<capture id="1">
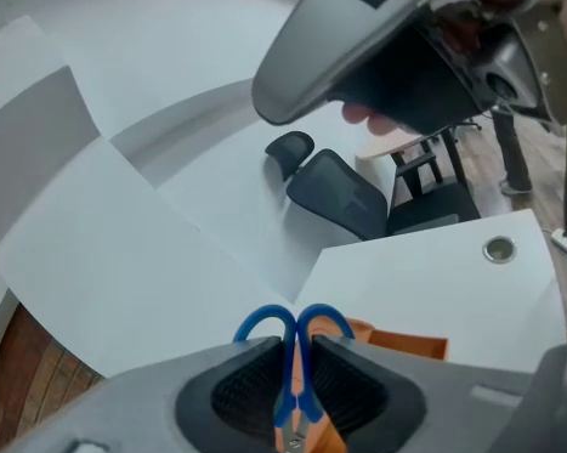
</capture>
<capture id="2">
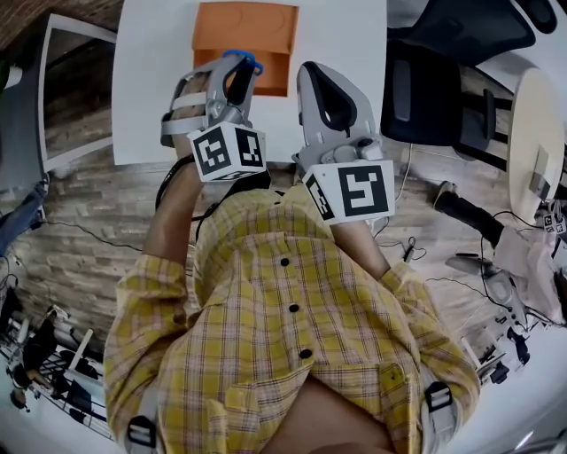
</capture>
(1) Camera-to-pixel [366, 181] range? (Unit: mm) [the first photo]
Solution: 1043 millimetres
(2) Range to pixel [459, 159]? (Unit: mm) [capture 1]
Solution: 848 millimetres
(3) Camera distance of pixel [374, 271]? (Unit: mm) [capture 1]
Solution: 413 millimetres
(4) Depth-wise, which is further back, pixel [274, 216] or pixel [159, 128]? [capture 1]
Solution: Pixel [274, 216]
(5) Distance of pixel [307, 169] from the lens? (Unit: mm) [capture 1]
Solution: 920 millimetres
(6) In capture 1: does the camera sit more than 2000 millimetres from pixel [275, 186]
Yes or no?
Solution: No
